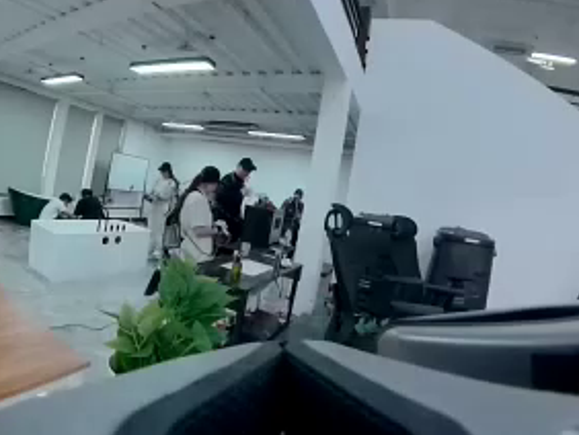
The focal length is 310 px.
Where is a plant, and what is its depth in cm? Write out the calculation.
Location: (175, 337)
Opposite edges: (117, 324), (227, 295)
Span in the image = √((227 − 117)² + (324 − 295)²) = 114 px
Real span ≈ 19.0 cm
Distance = focal length × real span ÷ span in the image = 310 × 19.0 ÷ 114 = 51.7 cm
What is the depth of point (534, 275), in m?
3.036
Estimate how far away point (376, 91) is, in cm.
383.8
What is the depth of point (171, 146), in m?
6.004
